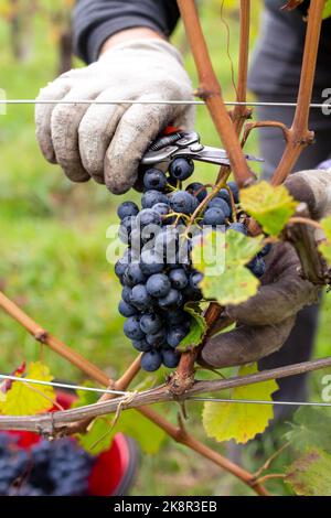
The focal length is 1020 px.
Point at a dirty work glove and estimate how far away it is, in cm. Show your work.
Pixel: (114, 125)
Edges: (52, 162), (179, 56)
Span in pixels = √((179 - 52)² + (162 - 56)²) = 165 px
Physical span ≈ 14.2 cm
Distance = focal length · physical span / span in pixels = 1020 · 14.2 / 165 = 87.8 cm
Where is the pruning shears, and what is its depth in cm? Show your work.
Pixel: (185, 149)
Edges: (150, 146), (263, 159)
Span in pixels = √((263 - 150)² + (159 - 146)²) = 114 px
Physical span ≈ 9.0 cm
Distance = focal length · physical span / span in pixels = 1020 · 9.0 / 114 = 80.5 cm
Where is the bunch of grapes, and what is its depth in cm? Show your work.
Pixel: (168, 259)
Edges: (143, 367), (188, 160)
Span in pixels = √((188 - 143)² + (367 - 160)²) = 212 px
Physical span ≈ 15.4 cm
Distance = focal length · physical span / span in pixels = 1020 · 15.4 / 212 = 74.1 cm
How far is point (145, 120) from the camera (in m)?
0.84
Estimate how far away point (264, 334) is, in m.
0.78
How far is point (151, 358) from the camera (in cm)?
78.2
